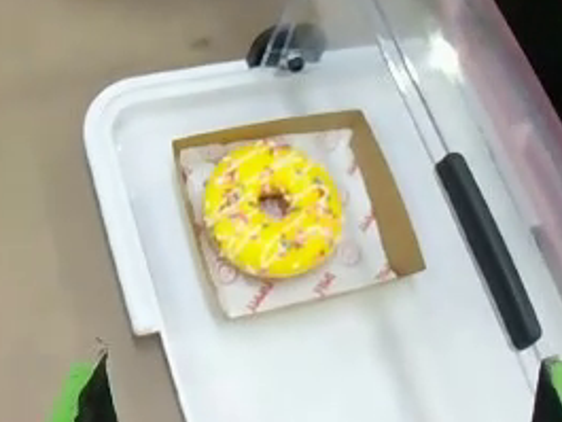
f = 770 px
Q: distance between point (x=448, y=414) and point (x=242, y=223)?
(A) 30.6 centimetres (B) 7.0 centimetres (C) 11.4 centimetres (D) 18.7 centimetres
(D) 18.7 centimetres
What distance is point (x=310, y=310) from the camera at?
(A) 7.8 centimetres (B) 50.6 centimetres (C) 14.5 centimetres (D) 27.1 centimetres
(B) 50.6 centimetres
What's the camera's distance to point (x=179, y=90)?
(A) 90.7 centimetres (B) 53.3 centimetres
(B) 53.3 centimetres
